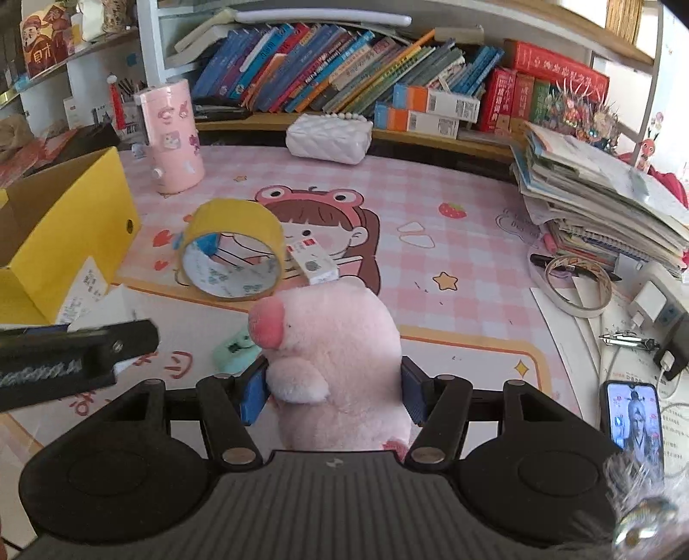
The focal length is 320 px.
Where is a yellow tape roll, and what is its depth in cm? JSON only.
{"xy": [232, 258], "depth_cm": 32.3}
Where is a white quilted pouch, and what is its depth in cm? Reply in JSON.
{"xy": [329, 135], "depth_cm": 44.1}
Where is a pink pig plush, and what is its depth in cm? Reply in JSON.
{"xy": [339, 357], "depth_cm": 11.2}
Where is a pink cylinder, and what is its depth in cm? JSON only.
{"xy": [174, 138], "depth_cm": 37.3}
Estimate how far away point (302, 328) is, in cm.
11.2
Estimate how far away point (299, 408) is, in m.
0.112
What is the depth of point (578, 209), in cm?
29.2
